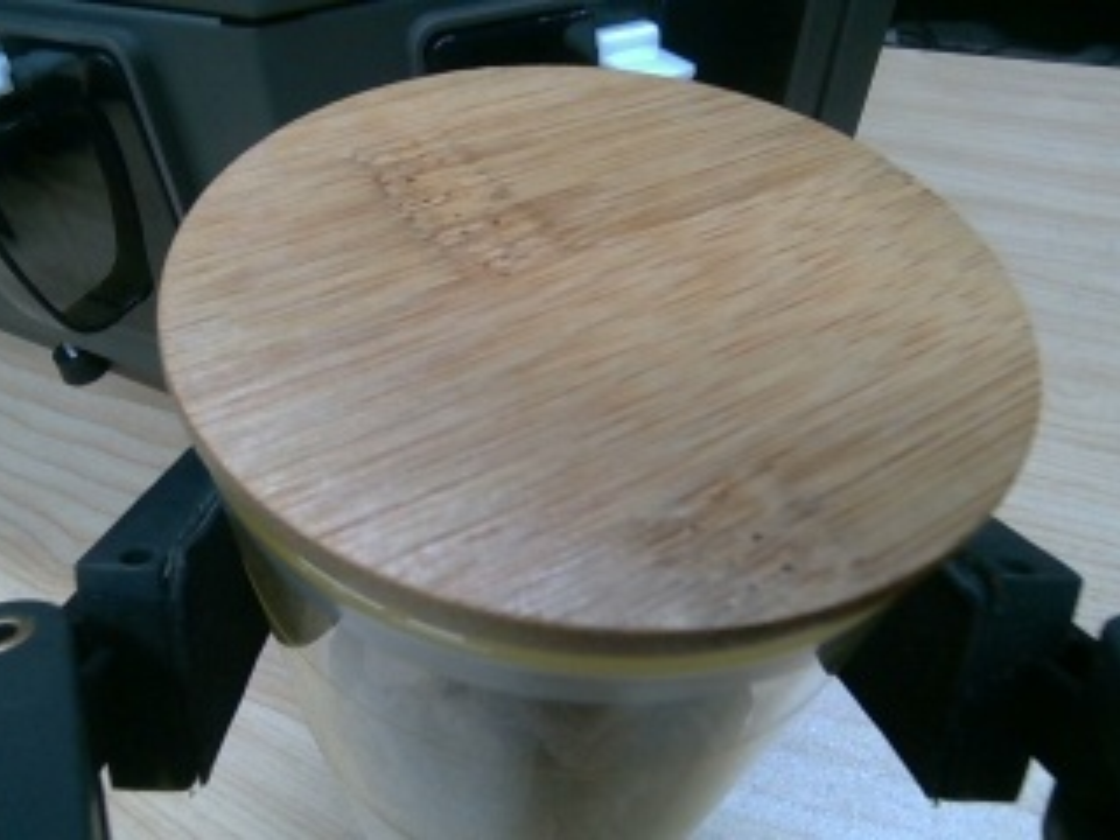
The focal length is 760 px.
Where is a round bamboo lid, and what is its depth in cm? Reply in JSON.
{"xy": [600, 348], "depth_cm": 6.2}
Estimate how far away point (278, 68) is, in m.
0.136
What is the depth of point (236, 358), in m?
0.061
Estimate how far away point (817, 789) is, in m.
0.162
